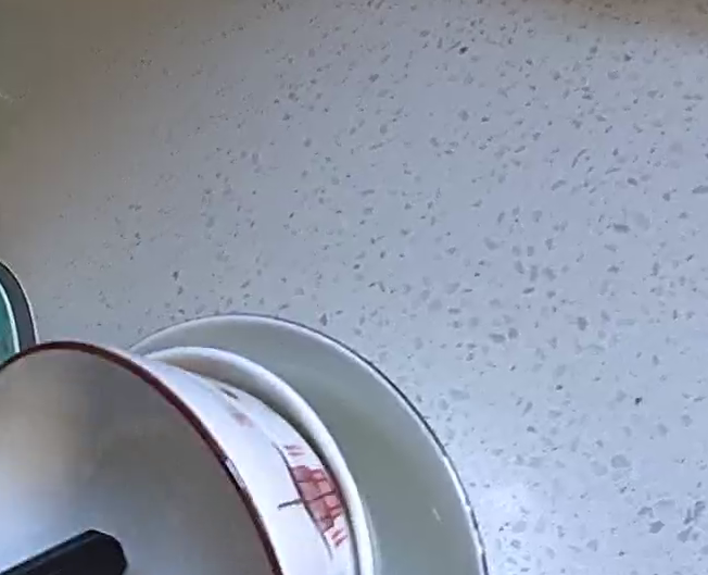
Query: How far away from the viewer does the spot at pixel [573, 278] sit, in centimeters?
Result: 19.8 centimeters
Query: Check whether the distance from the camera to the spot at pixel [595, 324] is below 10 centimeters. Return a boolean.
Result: false
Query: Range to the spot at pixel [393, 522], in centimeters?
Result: 14.1 centimeters
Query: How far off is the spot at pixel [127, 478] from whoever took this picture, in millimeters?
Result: 158 millimeters
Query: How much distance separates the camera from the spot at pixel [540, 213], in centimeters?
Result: 20.9 centimeters
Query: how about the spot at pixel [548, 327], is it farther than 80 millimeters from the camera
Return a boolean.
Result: true
